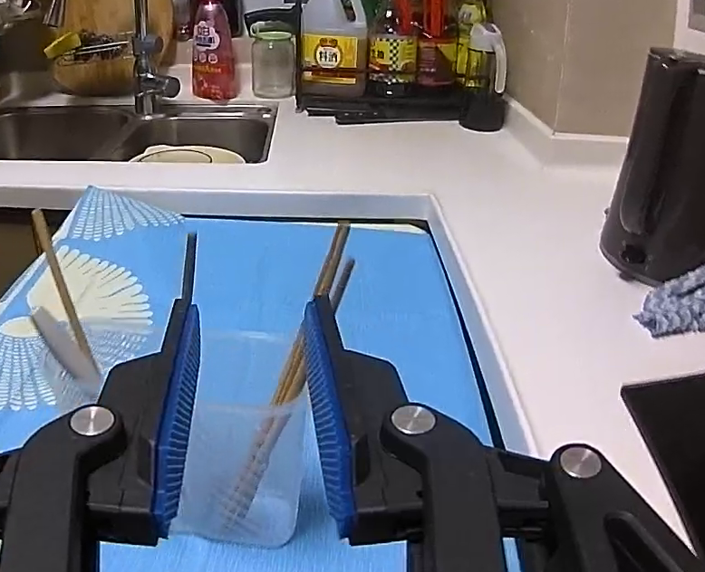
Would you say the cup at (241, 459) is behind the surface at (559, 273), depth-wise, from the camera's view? No.
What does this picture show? A black gripper with blue-lined fingers is positioned around a clear plastic cup with chopsticks in it on a blue mat, in a kitchen with a sink, bottles and a black kettle on a white counter.
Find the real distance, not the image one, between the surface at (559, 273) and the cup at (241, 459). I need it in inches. Around 16.5 inches, point to point.
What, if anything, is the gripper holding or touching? The gripper's fingers are open on either side of a clear plastic cup, and it does not appear to be gripping anything.
